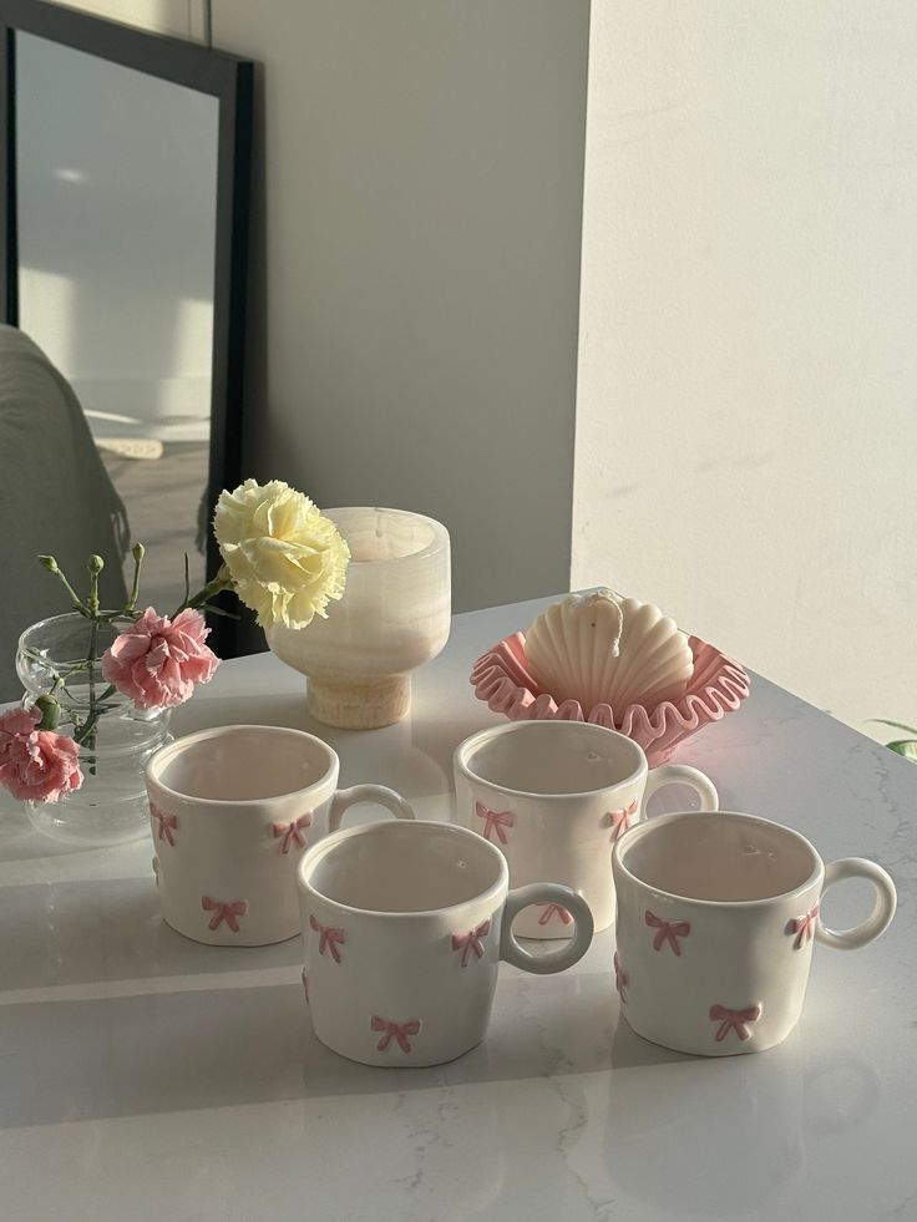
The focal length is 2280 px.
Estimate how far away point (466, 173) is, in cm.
183.6
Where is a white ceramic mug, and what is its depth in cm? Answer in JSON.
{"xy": [415, 938], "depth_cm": 97.4}
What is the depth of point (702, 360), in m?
1.834
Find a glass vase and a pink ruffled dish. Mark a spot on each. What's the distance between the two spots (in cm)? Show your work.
Glass vase: pixel (104, 744), depth ≈ 120.2 cm
Pink ruffled dish: pixel (636, 720), depth ≈ 123.3 cm
Difference in the image plane ≈ 28.3 cm
Depth difference = 123.3 - 120.2 = 3.1 cm
Distance = sqrt(difference in the image plane^2 + depth difference^2) = sqrt(28.3^2 + 3.1^2) = 28.5 cm
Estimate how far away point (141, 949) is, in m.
1.079
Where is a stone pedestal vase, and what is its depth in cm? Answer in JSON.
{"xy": [374, 619], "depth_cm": 125.9}
